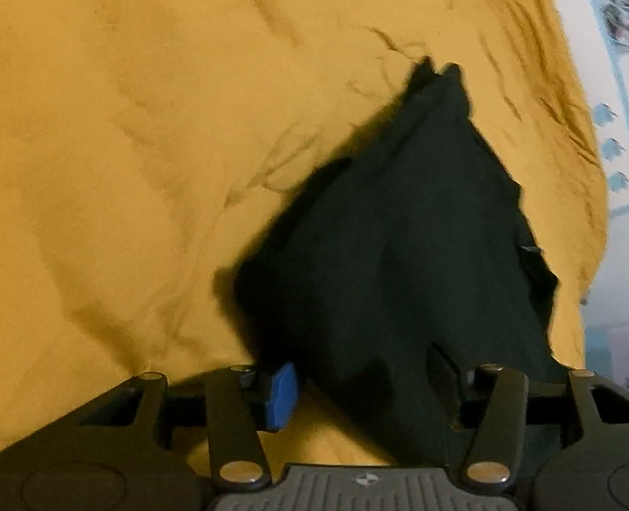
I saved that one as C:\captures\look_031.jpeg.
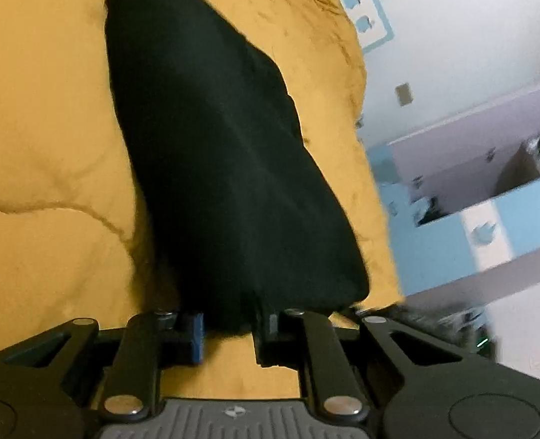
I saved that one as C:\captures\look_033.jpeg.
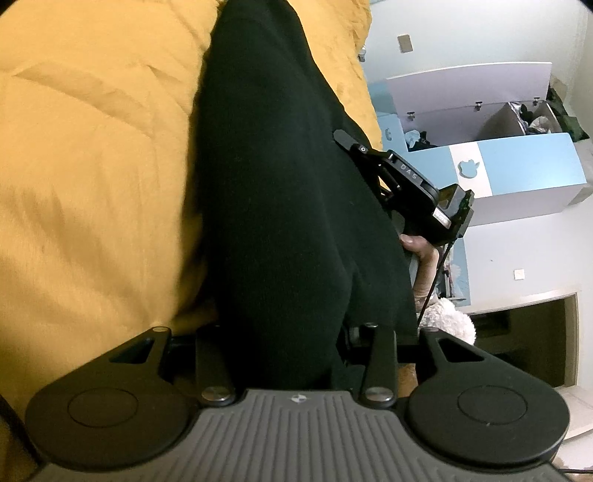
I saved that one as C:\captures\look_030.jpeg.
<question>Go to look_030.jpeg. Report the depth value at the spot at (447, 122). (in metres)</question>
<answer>about 1.80 m</answer>
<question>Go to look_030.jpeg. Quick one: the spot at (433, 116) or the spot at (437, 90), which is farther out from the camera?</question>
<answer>the spot at (433, 116)</answer>
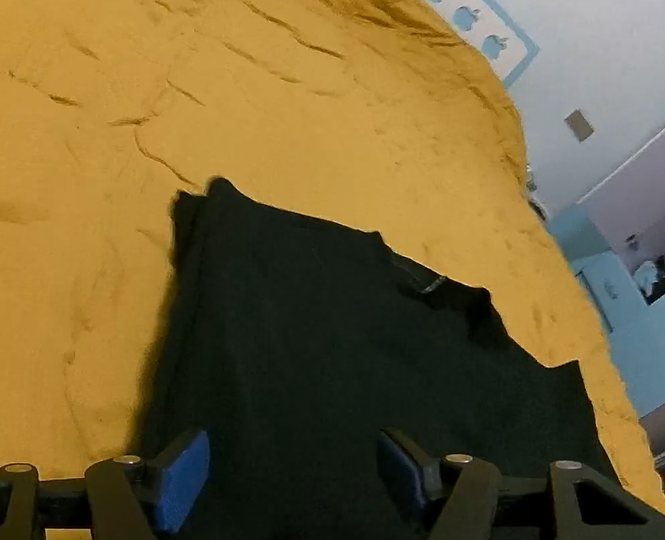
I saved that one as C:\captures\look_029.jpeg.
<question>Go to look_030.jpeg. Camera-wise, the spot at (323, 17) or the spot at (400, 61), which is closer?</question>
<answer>the spot at (323, 17)</answer>
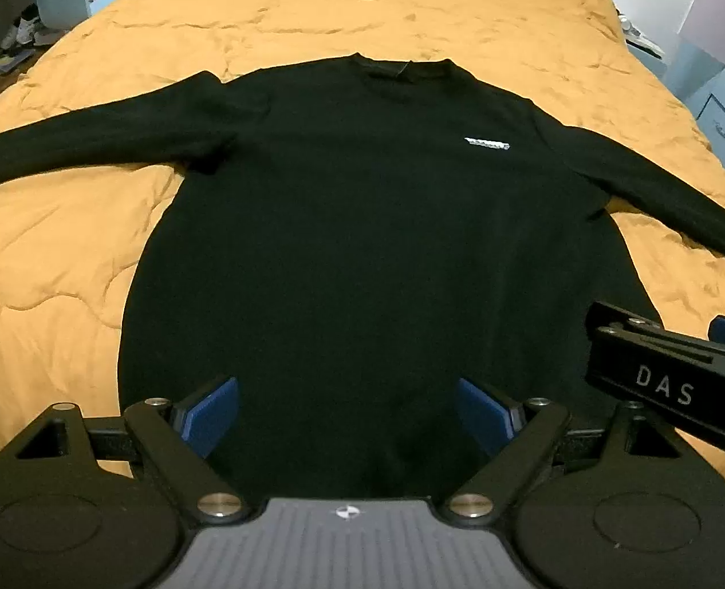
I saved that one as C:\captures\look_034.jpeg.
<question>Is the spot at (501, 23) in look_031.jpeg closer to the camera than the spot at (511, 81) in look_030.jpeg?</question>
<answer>yes</answer>
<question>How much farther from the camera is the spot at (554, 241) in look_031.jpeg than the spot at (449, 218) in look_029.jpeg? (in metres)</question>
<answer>0.15 m</answer>
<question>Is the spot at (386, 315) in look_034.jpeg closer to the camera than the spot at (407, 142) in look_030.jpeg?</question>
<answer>yes</answer>
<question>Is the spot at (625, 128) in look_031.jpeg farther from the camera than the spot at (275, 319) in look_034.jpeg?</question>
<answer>yes</answer>
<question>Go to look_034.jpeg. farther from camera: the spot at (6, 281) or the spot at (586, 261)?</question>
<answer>the spot at (586, 261)</answer>
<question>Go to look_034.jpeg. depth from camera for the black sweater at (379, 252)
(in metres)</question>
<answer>about 0.40 m</answer>
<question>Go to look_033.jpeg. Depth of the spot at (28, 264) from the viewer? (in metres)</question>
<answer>about 0.10 m</answer>
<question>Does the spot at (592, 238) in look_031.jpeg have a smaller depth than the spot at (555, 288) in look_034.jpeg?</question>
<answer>no</answer>
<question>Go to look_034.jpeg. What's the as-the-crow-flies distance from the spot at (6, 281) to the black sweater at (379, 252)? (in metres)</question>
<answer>about 0.37 m</answer>
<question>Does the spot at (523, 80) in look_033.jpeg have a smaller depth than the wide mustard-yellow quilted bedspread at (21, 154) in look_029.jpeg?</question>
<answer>no</answer>
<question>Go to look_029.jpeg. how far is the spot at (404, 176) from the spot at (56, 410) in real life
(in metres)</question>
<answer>about 0.61 m</answer>
